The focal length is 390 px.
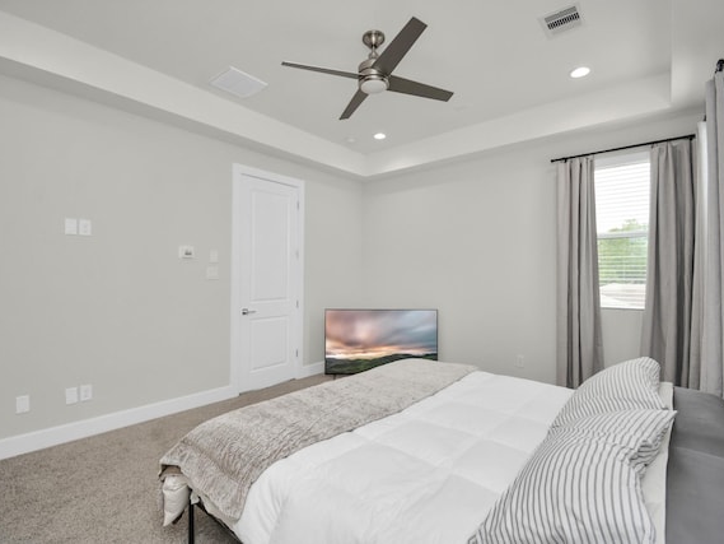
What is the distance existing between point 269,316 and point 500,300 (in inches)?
102

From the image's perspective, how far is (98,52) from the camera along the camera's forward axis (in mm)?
2838

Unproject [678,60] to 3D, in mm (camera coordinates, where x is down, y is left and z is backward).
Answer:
(-1389, -2080, -2641)

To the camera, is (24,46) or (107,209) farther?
(107,209)

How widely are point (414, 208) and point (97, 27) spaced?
141 inches

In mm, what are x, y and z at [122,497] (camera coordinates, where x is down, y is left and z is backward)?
(1263, 1344, -2164)

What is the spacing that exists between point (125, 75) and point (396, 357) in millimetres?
3689

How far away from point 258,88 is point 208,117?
55 cm

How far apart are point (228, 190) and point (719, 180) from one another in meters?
3.81

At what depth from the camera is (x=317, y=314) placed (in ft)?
16.3

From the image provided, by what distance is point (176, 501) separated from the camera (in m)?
1.72

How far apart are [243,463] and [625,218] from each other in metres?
3.79

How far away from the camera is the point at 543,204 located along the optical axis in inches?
161

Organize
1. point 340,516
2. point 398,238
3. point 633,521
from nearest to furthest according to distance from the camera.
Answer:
point 633,521 < point 340,516 < point 398,238

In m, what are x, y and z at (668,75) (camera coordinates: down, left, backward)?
(-1.60, -2.49, -3.27)

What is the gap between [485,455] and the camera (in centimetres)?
154

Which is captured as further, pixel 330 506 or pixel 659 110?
pixel 659 110

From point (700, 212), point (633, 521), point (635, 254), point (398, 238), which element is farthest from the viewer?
point (398, 238)

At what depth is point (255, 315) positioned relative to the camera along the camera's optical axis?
4246 millimetres

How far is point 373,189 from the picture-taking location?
5.53 meters

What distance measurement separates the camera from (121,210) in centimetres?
320

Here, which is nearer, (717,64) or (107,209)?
(717,64)

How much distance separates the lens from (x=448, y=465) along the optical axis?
1470 millimetres
